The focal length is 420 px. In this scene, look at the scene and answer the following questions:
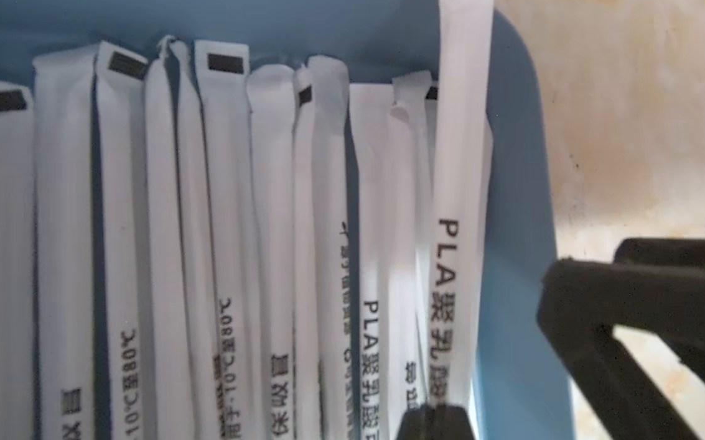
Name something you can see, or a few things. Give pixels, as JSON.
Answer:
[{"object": "tray", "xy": [526, 148]}]

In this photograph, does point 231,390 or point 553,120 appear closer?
point 231,390

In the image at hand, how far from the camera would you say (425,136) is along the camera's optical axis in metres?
0.15

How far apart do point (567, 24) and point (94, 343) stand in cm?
21.4

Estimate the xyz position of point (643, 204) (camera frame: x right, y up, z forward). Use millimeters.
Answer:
(149, 7, 191)

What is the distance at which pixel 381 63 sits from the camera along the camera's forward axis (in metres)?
0.15

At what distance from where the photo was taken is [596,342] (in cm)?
7.9

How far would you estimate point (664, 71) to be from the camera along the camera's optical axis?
20.4 centimetres

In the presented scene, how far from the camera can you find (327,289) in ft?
0.44

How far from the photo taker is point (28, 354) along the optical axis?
0.390 feet

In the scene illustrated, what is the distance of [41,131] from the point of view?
12.1cm

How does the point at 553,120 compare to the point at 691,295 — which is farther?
the point at 553,120

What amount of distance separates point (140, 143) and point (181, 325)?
0.157 ft

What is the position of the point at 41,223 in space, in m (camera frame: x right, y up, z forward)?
(-0.075, 0.000, 0.120)

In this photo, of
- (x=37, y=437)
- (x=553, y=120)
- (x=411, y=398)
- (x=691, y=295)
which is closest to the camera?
(x=691, y=295)

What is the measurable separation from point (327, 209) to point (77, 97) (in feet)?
0.23

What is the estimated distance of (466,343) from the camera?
101mm

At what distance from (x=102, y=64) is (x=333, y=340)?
0.10 m
